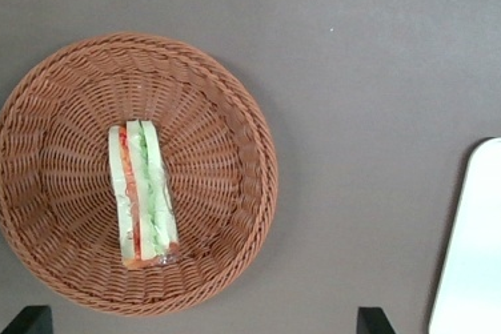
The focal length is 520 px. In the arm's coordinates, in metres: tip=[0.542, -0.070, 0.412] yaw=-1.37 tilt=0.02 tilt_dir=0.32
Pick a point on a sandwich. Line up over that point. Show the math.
Sandwich: at (140, 194)
Where the gripper would land: (234, 143)
Error right in the picture ~ -0.088 m
Error up in the picture ~ -0.038 m
Picture right, in the arm's axes = (cos(yaw), sin(yaw)) = (cos(-1.37), sin(-1.37)) = (0.199, -0.980)
Picture up, in the arm's axes = (-sin(yaw), cos(yaw)) = (0.980, 0.199)
Move = error right * picture right + error up * picture up = -0.088 * (0.199, -0.980) + (-0.038) * (0.980, 0.199) = (-0.055, 0.079) m
New position = tip + move = (0.542, -0.070) + (-0.055, 0.079) = (0.487, 0.009) m
Length of the move = sqrt((-0.055)**2 + 0.079**2) = 0.096 m
Lined up to begin with (within 0.02 m)? 0.096 >= 0.02, so no
